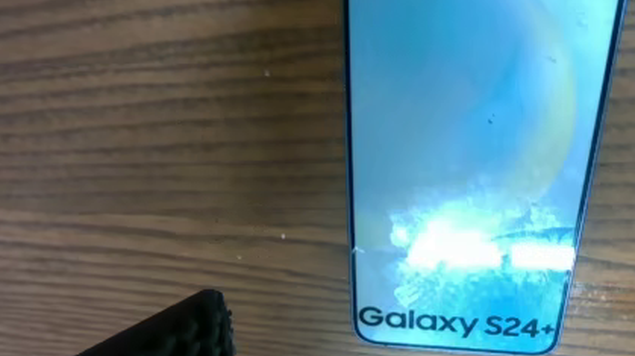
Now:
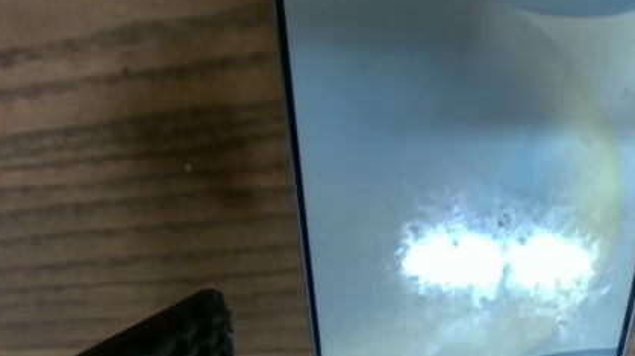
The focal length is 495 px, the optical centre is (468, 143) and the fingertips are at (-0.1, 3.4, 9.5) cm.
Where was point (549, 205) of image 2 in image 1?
[526, 110]
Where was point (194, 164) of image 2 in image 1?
[272, 71]
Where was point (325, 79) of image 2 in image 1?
[374, 13]
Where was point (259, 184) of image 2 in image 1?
[318, 88]
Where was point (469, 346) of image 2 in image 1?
[464, 221]
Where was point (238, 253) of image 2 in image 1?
[298, 143]
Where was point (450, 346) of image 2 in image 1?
[451, 220]
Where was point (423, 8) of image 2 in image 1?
out of view
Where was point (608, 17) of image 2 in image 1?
out of view
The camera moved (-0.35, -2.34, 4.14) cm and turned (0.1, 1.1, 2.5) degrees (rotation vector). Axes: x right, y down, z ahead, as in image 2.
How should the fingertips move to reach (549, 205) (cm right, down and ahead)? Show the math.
Same point in image 1: (526, 110)
Lens distortion: small
Corrected for the turn = (526, 110) rotated by (-0.1, -1.1, -2.5) degrees = (515, 109)
Parallax in y = 109 - 205 = -96 px
Pixels from centre = 109 - 143 = -34 px
Depth = (focal length * move down - pixels from centre * move ahead) / parallax = (495 * (-2.34) - (-34) * 4.14) / (-96) = (-1158.3 - (-140.76)) / (-96) = -1017.54 / (-96) = 10.6 cm
Right of the camera = (x - centre x) * depth / focal length = (549 - 468) * 10.6 / 495 = 1.7 cm
Down from the camera = (y - centre y) * depth / focal length = (205 - 143) * 10.6 / 495 = 1.3 cm
Offset = (right, down, depth) - fingertips = (1.7, 1.3, 10.6) - (-0.1, 3.4, 9.5) = (1.8, -2.1, 1.1) cm
Would closing now pinch that exact spot? no
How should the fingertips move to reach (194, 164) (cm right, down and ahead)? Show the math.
Same point in image 1: (272, 71)
Lens distortion: small
Corrected for the turn = (272, 71) rotated by (-0.1, -1.1, -2.5) degrees = (258, 80)
Parallax in y = 80 - 164 = -84 px
Pixels from centre = 80 - 143 = -63 px
Depth = (focal length * move down - pixels from centre * move ahead) / parallax = (495 * (-2.34) - (-63) * 4.14) / (-84) = (-1158.3 - (-260.82)) / (-84) = -897.48 / (-84) = 10.7 cm
Right of the camera = (x - centre x) * depth / focal length = (194 - 468) * 10.7 / 495 = -5.9 cm
Down from the camera = (y - centre y) * depth / focal length = (164 - 143) * 10.7 / 495 = 0.5 cm
Offset = (right, down, depth) - fingertips = (-5.9, 0.5, 10.7) - (-0.1, 3.4, 9.5) = (-5.8, -2.9, 1.2) cm
Would closing now pinch that exact spot? no
